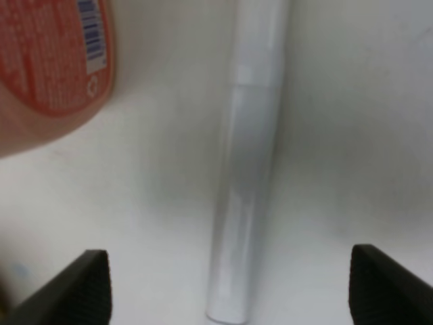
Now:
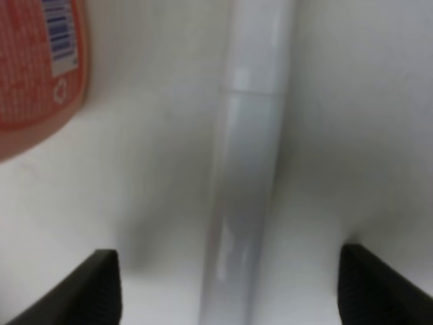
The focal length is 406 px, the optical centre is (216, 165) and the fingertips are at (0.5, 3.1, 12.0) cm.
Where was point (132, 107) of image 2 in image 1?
[151, 100]
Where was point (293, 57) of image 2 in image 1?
[287, 54]
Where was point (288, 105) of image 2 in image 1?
[283, 96]
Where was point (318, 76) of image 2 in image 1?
[309, 70]
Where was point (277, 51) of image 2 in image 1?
[274, 50]
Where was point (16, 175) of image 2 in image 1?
[50, 159]
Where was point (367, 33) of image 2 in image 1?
[350, 33]
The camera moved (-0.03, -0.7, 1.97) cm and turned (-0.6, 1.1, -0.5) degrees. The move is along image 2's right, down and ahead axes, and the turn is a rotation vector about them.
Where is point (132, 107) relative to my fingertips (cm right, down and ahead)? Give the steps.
Match in image 1: (151, 100)
Lens distortion: small
Without the rotation = (151, 100) rotated by (0.6, -1.1, 0.5) degrees = (143, 95)
Shift in y = 95 - 107 = -12 px
Pixels from centre = 95 - 165 = -70 px
Depth = (focal length × move down - pixels from centre × move ahead) / shift = (406 × (-0.7) - (-70) × 1.97) / (-12) = (-284.2 - (-137.9)) / (-12) = -146.3 / (-12) = 12.2 cm
Right of the camera = (x - centre x) × depth / focal length = (132 - 216) × 12.2 / 406 = -2.5 cm
Down from the camera = (y - centre y) × depth / focal length = (107 - 165) × 12.2 / 406 = -1.7 cm
Offset = (right, down, depth) - fingertips = (-2.5, -1.7, 12.2) - (0.5, 3.1, 12.0) = (-3.0, -4.8, 0.2) cm
Would closing now pinch that exact spot? no
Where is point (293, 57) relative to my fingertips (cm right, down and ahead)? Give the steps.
Match in image 1: (287, 54)
Lens distortion: small
Without the rotation = (287, 54) rotated by (0.6, -1.1, 0.5) degrees = (280, 50)
Shift in x = 280 - 293 = -13 px
Pixels from centre = 280 - 216 = 64 px
Depth = (focal length × move right - pixels from centre × move ahead) / shift = (406 × (-0.03) - 64 × 1.97) / (-13) = (-12.18 - 126.08) / (-13) = -138.26 / (-13) = 10.6 cm
Right of the camera = (x - centre x) × depth / focal length = (293 - 216) × 10.6 / 406 = 2.0 cm
Down from the camera = (y - centre y) × depth / focal length = (57 - 165) × 10.6 / 406 = -2.8 cm
Offset = (right, down, depth) - fingertips = (2.0, -2.8, 10.6) - (0.5, 3.1, 12.0) = (1.5, -5.9, -1.4) cm
Would closing now pinch that exact spot? no
